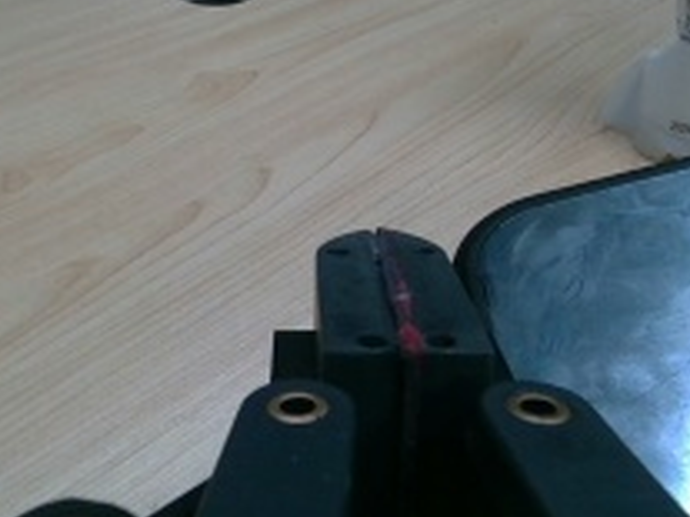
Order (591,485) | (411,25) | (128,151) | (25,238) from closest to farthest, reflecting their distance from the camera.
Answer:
(591,485)
(25,238)
(128,151)
(411,25)

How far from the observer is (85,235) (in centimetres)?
25.5

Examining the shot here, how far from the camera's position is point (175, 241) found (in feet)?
0.839

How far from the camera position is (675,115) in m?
0.296

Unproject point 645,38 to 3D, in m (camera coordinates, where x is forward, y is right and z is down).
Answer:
(0.397, 0.161, -0.119)

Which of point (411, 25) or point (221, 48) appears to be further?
point (411, 25)

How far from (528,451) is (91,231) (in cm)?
22.0

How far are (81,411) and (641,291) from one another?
0.157 m

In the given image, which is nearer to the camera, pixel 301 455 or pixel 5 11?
pixel 301 455

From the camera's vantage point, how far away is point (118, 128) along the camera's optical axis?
30.3 centimetres

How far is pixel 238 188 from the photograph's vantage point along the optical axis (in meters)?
0.280

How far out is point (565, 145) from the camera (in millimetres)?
319

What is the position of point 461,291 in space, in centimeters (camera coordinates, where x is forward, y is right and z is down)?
(9.6, 1.5, 0.4)

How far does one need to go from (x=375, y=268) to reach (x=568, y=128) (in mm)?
250

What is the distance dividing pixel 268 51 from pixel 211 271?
15.5cm

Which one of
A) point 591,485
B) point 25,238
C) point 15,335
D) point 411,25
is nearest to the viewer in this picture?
point 591,485

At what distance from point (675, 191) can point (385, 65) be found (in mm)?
252

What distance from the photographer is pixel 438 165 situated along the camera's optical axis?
0.301 m

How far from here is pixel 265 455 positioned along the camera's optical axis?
0.065 m

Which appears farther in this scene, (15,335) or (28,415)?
(15,335)

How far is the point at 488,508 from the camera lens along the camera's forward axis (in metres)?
0.076

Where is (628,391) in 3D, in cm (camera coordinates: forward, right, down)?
(9.4, 3.6, 1.7)

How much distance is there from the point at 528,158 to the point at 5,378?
21.8cm
